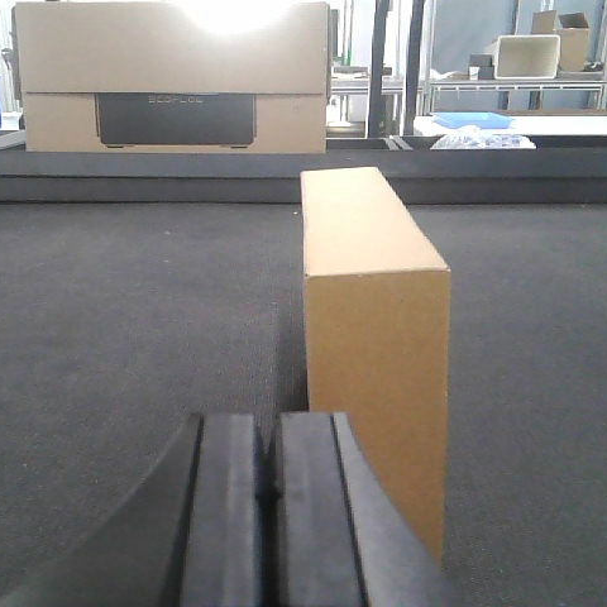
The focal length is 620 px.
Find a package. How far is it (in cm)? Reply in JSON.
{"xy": [377, 278], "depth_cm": 23.1}
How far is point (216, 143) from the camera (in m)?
0.99
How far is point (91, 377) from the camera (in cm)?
46.9
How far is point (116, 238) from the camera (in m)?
0.82
